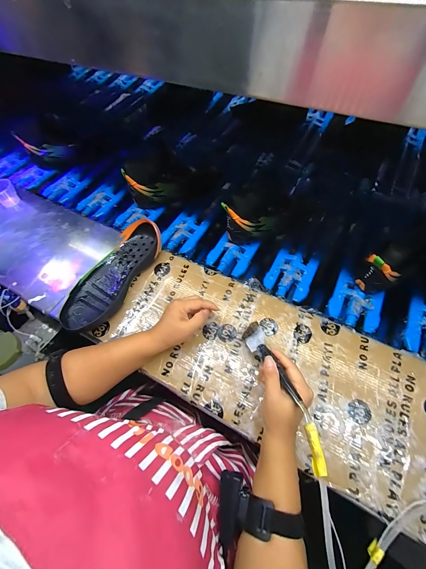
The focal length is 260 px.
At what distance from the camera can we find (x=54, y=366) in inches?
14.49

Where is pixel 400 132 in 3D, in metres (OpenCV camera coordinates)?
(0.533, -0.430, 0.726)

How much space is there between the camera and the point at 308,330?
0.457 m

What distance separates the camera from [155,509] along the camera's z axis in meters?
0.207

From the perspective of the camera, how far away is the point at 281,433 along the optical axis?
0.327 meters

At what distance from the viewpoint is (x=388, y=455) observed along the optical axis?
1.171 ft

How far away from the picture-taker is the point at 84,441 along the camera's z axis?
23.6 cm

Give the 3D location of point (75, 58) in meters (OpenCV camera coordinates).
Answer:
(-0.192, -0.316, 0.357)

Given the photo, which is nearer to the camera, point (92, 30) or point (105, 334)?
point (92, 30)

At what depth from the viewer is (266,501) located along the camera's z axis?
12.05 inches

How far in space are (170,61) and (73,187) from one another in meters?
0.609

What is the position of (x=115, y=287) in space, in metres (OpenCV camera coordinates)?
(-0.196, 0.005, 0.513)

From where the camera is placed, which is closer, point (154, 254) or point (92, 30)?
point (92, 30)

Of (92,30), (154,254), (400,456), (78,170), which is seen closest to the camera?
(92,30)

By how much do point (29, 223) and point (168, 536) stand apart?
0.728 metres

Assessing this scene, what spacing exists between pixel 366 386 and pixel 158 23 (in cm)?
54.6

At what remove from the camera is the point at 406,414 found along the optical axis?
1.246 ft

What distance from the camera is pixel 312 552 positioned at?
1.164 meters

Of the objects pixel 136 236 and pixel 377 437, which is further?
pixel 136 236

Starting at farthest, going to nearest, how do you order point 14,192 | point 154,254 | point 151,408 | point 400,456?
1. point 14,192
2. point 154,254
3. point 151,408
4. point 400,456

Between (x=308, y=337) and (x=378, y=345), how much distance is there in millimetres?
115

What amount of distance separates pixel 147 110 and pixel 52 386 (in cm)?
110.5

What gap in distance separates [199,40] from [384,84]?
53.4cm
